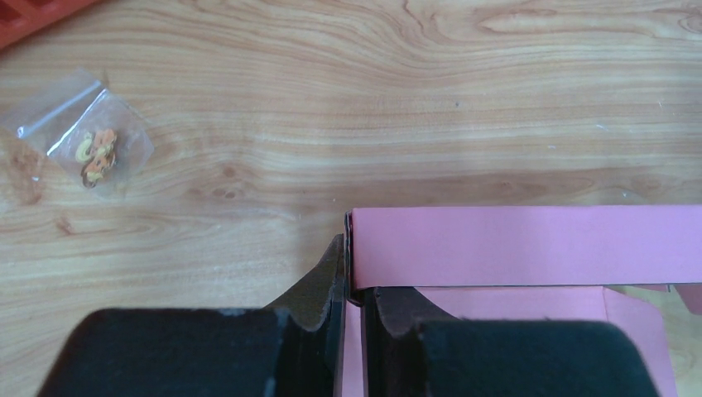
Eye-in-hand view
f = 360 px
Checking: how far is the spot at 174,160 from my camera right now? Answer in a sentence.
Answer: The spot at 174,160 sits about 17.2 centimeters away.
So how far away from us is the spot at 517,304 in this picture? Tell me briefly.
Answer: 16.3 centimeters or so.
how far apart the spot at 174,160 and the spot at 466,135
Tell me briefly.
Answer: Just about 14.9 centimeters.
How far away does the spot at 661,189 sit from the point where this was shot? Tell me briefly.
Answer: Roughly 20.0 centimeters from the viewpoint.
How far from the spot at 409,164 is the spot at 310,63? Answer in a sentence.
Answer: The distance is about 7.3 centimeters.
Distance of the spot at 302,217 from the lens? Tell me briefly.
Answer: Depth: 17.7 centimeters.
